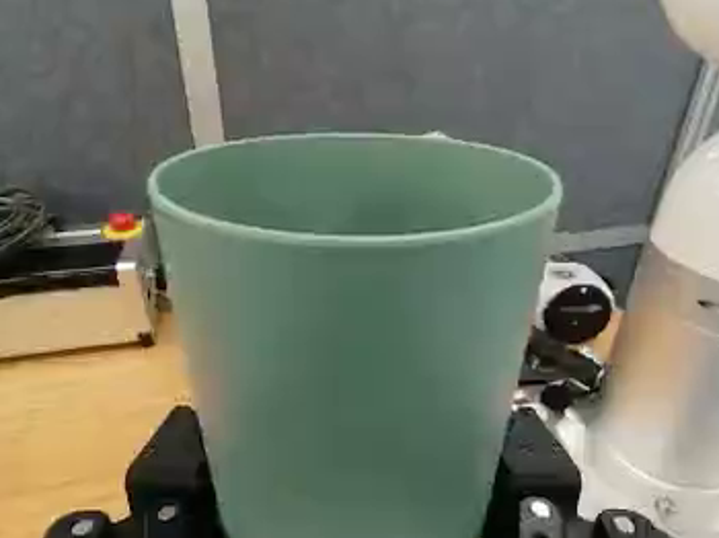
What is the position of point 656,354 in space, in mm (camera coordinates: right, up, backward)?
(215, -62, -352)

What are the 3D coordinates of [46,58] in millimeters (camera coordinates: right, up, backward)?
(-382, 255, -605)

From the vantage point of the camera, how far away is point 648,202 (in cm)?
97.0

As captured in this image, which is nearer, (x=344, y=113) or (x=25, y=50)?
(x=25, y=50)

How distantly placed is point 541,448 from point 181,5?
67.5cm

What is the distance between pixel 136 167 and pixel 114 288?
0.776ft

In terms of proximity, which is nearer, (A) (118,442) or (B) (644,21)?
(A) (118,442)

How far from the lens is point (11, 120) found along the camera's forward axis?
24.45 inches

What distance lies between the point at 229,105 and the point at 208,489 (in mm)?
646

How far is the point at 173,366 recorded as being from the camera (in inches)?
20.94

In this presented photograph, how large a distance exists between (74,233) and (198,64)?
0.268 m

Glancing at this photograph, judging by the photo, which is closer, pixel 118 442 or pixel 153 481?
pixel 153 481

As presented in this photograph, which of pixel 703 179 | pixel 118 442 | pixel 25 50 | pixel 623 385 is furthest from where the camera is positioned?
pixel 25 50

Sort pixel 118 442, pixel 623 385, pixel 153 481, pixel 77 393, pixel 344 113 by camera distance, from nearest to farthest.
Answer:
1. pixel 153 481
2. pixel 623 385
3. pixel 118 442
4. pixel 77 393
5. pixel 344 113

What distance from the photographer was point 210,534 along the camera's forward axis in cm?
12.5

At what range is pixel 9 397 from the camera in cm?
48.5

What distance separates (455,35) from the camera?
72.7cm

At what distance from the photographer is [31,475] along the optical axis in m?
0.405

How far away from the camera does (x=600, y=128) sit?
86.5 cm

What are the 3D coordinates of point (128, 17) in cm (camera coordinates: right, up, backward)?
(-28.3, 30.7, -61.2)

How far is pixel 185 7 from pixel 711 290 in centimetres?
63.9

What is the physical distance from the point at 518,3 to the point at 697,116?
0.421 m

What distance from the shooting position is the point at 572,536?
11.9 cm
